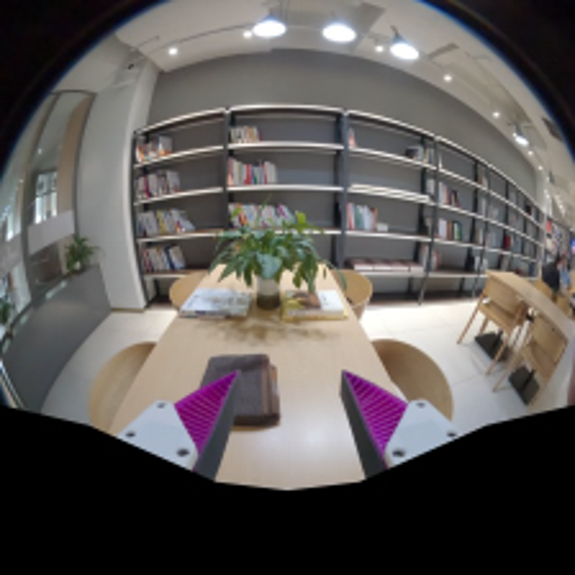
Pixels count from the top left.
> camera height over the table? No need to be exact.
42 cm
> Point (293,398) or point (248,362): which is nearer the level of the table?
point (293,398)
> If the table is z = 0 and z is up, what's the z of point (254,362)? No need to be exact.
5 cm
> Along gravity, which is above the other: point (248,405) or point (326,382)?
point (248,405)
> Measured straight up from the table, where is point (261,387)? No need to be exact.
3 cm
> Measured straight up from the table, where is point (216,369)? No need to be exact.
4 cm
